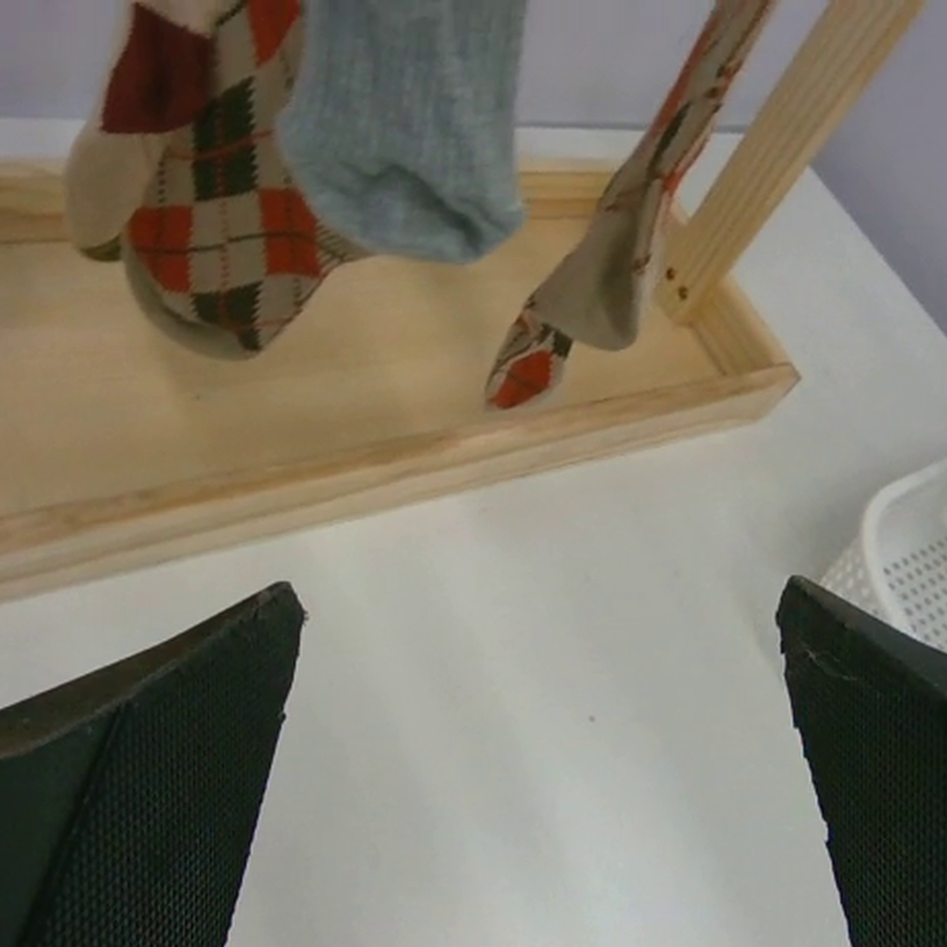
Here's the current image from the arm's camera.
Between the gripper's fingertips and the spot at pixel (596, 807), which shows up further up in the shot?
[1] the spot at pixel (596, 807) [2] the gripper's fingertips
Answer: [2] the gripper's fingertips
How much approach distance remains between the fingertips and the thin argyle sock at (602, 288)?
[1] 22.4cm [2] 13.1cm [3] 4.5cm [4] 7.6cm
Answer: [2] 13.1cm
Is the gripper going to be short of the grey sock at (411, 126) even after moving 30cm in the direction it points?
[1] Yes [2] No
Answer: [2] No
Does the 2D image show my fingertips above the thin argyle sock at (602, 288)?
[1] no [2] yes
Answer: [1] no
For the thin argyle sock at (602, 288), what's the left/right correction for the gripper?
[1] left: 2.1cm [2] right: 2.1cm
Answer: [2] right: 2.1cm
